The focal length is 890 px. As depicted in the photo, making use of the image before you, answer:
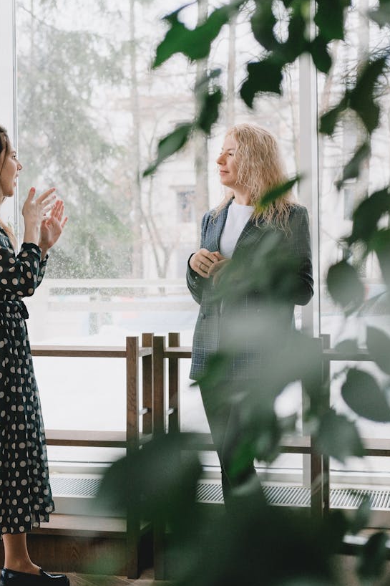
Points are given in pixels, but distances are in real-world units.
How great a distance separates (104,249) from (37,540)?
1.21 metres

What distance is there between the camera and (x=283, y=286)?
1.04ft

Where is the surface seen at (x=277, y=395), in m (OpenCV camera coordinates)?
(0.03, 0.03, 0.29)

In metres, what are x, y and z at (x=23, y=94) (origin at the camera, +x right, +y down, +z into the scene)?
(-0.73, -0.85, 3.75)

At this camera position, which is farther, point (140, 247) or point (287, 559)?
point (140, 247)

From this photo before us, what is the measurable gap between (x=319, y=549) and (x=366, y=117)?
0.14 m

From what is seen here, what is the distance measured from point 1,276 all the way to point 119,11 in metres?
1.50

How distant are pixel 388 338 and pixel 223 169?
2610mm

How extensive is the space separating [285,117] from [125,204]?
3.06 metres

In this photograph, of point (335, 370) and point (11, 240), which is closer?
point (335, 370)

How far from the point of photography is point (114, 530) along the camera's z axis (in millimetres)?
289

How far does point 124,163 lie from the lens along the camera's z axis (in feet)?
12.3

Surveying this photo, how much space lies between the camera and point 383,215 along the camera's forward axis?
0.31 m

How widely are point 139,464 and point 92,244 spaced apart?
3.52m

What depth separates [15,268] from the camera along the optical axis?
2724 mm

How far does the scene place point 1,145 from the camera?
9.16 feet

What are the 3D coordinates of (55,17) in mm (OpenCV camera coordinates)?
(-590, -1163, 3718)

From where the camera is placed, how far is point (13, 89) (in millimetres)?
3754

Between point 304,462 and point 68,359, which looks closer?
point 304,462

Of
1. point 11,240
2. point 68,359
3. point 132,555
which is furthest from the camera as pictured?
point 68,359

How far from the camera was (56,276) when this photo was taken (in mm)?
3781

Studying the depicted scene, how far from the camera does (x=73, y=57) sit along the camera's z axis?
3.73 metres

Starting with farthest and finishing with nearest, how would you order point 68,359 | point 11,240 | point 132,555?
1. point 68,359
2. point 11,240
3. point 132,555
